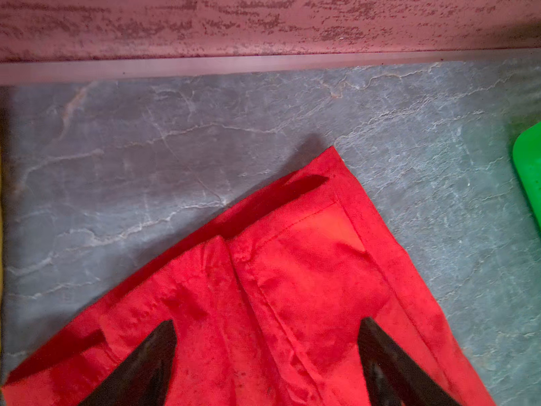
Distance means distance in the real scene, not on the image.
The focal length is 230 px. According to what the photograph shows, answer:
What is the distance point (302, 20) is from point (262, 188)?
0.522 ft

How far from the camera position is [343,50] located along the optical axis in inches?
10.77

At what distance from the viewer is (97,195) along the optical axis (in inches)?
7.52

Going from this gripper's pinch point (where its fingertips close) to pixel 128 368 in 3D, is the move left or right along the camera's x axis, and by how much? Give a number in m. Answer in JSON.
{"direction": "left", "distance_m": 0.040}

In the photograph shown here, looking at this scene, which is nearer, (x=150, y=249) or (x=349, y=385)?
(x=349, y=385)

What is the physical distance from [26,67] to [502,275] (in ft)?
1.663

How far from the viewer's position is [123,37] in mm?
207

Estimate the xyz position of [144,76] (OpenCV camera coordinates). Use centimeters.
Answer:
(-12.1, -11.3, 21.6)

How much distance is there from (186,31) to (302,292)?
0.794 feet

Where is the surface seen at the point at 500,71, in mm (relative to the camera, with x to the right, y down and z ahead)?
(289, -155, 292)

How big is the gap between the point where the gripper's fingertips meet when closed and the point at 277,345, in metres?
0.092

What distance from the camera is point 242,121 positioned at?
22.3 centimetres

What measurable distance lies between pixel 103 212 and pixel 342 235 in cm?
20.3

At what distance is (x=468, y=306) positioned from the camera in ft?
0.776

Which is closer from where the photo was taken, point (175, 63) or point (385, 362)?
point (385, 362)

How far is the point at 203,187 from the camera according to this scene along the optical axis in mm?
208

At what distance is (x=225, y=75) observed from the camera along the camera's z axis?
0.227 m

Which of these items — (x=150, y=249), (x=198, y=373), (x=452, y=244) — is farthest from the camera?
(x=452, y=244)

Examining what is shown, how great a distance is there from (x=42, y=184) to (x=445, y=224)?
0.381 m

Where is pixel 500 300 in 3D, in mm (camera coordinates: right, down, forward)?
(240, 95, 244)

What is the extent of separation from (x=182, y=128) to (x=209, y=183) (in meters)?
0.056

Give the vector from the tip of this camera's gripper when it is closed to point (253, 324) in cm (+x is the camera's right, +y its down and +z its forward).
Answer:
(-1.1, 3.6, 8.0)

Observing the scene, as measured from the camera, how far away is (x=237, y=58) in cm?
23.7

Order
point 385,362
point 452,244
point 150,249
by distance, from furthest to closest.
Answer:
point 452,244, point 150,249, point 385,362

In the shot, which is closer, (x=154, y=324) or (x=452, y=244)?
(x=154, y=324)

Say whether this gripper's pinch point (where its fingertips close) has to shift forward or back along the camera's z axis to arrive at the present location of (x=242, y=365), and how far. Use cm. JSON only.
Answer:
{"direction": "forward", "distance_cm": 6.9}

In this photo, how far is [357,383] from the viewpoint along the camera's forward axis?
171mm
